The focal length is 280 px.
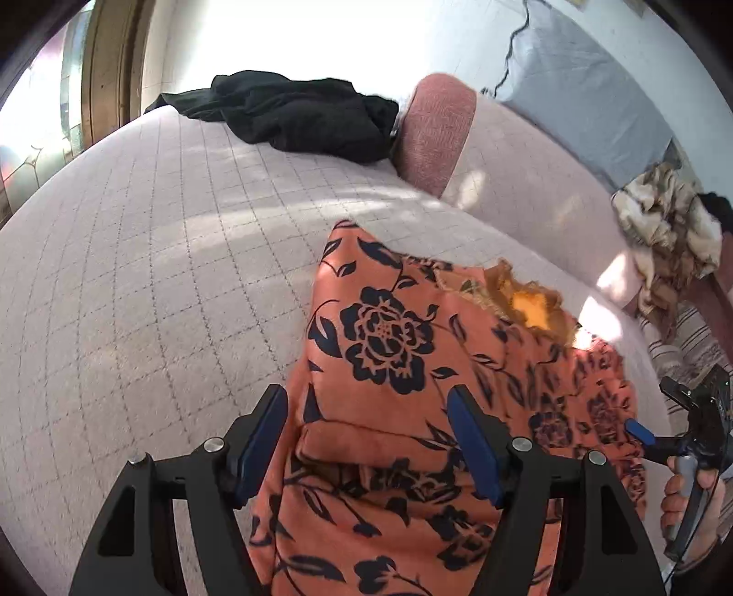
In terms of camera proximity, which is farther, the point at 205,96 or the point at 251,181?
the point at 205,96

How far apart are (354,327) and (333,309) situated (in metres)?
0.017

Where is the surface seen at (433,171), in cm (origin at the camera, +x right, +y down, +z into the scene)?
(11.2, -23.5, 41.5)

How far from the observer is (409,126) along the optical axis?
0.402 m

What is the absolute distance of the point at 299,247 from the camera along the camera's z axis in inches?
9.20

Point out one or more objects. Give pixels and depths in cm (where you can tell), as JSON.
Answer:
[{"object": "orange floral garment", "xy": [390, 348]}, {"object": "bed", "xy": [137, 274], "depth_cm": 16.1}]

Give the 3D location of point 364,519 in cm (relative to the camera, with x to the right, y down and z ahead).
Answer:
(0.0, 9.9, 11.0)

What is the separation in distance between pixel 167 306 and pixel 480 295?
0.270 meters

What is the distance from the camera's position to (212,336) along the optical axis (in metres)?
0.160

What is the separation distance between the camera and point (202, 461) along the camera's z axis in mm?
62

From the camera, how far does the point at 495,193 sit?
419 mm

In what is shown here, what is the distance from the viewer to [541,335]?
25.2cm

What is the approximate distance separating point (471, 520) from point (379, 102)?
0.508 m

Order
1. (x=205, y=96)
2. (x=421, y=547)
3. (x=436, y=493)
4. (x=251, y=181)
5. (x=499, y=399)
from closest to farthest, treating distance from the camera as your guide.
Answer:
(x=421, y=547) → (x=436, y=493) → (x=499, y=399) → (x=251, y=181) → (x=205, y=96)

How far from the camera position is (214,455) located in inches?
2.59

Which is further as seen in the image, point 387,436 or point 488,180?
point 488,180

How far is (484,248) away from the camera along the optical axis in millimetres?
361

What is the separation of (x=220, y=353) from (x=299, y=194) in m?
0.199
